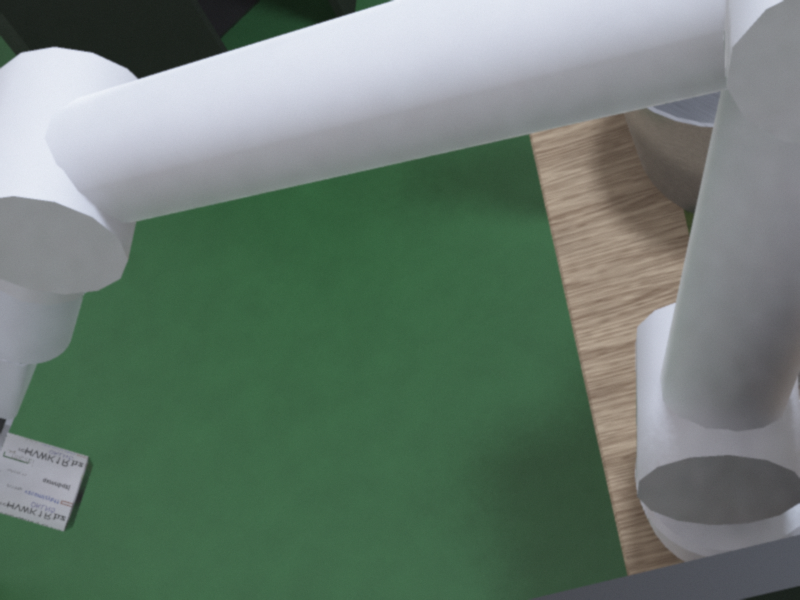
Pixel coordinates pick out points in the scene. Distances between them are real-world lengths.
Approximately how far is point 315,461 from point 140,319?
427 mm

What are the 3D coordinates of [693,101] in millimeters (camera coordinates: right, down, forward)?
(221, -149, 1078)

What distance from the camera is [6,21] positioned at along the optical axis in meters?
2.281

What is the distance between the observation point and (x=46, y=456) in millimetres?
966

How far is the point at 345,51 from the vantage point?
62.7cm

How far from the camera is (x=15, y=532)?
6.921ft

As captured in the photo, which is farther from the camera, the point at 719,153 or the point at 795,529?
the point at 795,529

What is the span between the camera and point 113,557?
203.1 centimetres

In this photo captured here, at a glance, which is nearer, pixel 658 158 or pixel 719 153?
pixel 719 153

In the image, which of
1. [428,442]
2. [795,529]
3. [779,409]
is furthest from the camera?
[428,442]

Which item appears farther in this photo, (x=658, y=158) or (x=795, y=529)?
(x=658, y=158)

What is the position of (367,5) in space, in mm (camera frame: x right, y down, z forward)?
(-56, -508, 2471)

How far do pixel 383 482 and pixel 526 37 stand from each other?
56.38 inches

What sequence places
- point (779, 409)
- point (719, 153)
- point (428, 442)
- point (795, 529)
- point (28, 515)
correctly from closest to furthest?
1. point (719, 153)
2. point (779, 409)
3. point (795, 529)
4. point (28, 515)
5. point (428, 442)

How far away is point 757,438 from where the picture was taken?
770mm

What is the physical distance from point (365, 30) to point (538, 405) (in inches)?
53.44

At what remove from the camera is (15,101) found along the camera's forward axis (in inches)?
30.19

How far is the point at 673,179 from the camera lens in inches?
39.59

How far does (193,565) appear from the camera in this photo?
1.982 metres

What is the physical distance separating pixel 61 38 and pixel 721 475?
5.552 feet

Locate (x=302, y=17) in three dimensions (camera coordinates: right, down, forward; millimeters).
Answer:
(-171, -495, 2507)

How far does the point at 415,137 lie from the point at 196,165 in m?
0.124

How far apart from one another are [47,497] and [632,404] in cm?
39.7
